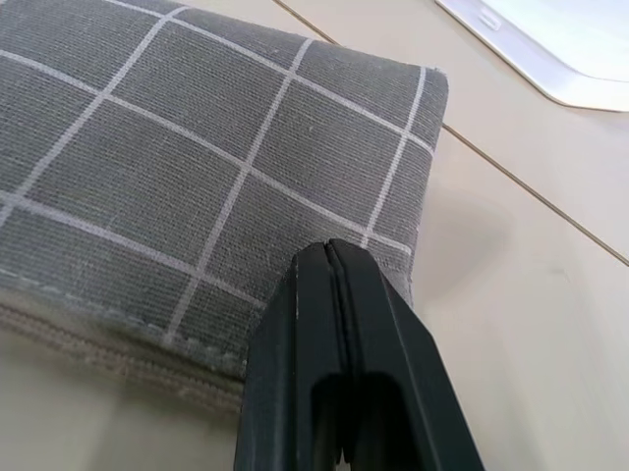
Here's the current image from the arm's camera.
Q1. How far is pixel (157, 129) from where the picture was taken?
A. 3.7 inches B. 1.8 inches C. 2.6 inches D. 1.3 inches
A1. A.

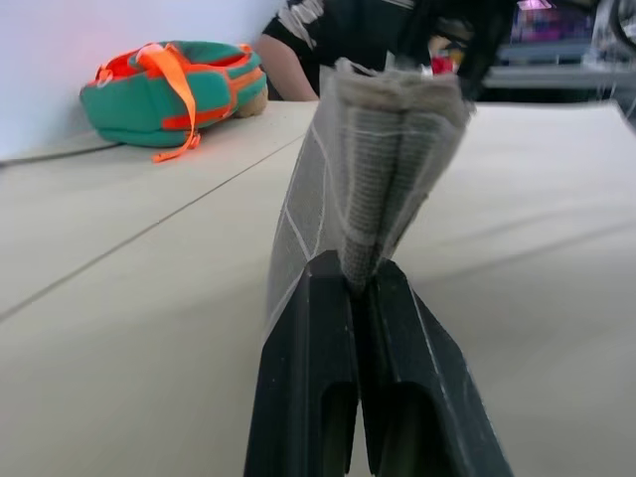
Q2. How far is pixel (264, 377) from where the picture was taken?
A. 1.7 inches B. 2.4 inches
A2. B.

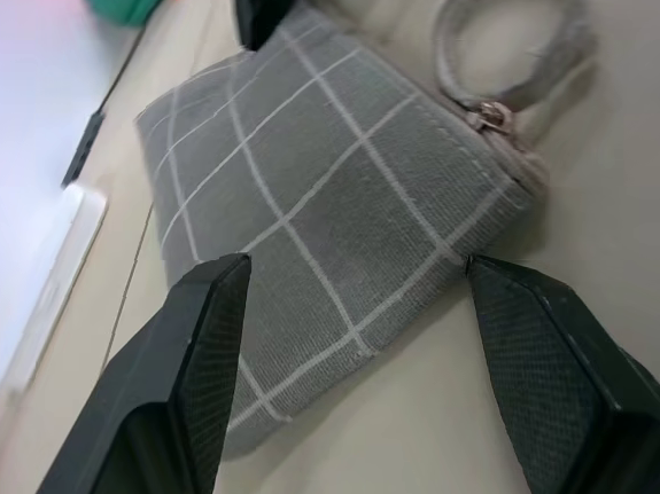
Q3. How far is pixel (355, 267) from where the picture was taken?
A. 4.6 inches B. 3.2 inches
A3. A.

